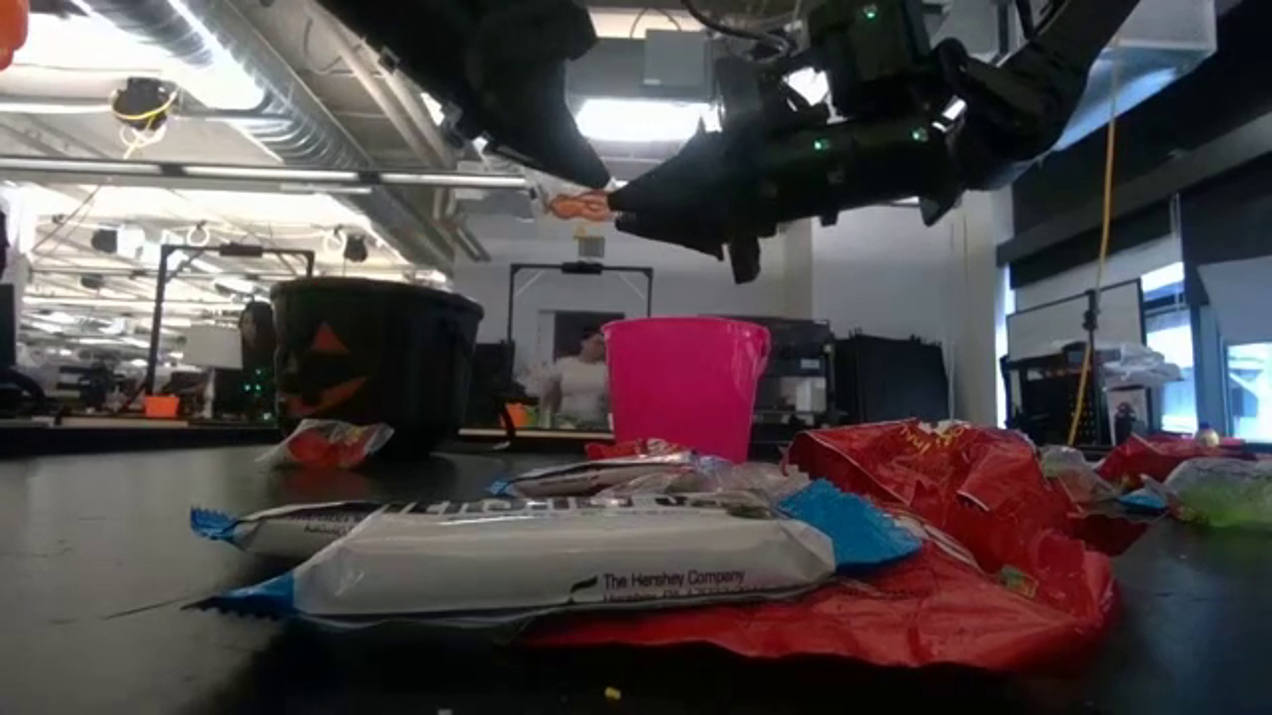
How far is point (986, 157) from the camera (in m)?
0.394
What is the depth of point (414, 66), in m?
0.358
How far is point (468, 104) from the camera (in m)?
0.363
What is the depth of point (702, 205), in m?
0.401
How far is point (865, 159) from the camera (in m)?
0.398
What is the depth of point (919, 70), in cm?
40.4
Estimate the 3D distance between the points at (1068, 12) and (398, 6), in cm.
39.5
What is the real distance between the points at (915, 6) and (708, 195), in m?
0.193
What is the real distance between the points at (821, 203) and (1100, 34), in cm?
19.2
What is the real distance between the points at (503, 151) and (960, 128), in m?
0.284
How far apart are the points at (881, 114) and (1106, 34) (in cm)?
13.8
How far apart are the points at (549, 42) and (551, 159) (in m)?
0.094
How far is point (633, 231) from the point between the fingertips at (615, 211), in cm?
1.9
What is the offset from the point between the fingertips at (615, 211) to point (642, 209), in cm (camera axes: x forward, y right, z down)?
-2.1, 1.9, 0.3
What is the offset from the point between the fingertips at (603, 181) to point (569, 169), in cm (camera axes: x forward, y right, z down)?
-2.3, -2.0, -0.1
